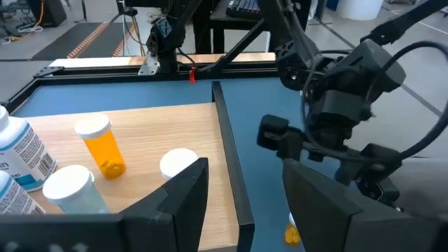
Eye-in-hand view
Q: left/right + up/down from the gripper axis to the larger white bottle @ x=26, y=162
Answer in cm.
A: Left by 18.2 cm / down by 3.8 cm.
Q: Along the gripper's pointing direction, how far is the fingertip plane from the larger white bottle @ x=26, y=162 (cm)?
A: 7.4 cm.
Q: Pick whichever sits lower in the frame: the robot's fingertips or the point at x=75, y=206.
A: The point at x=75, y=206.
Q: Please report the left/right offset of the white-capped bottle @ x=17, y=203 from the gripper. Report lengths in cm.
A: Left by 15.6 cm.
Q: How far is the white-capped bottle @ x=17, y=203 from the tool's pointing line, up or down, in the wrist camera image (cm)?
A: Down by 4.8 cm.
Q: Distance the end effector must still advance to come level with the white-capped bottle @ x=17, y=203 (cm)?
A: 3.3 cm.
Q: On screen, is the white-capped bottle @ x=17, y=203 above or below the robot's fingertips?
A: Below.
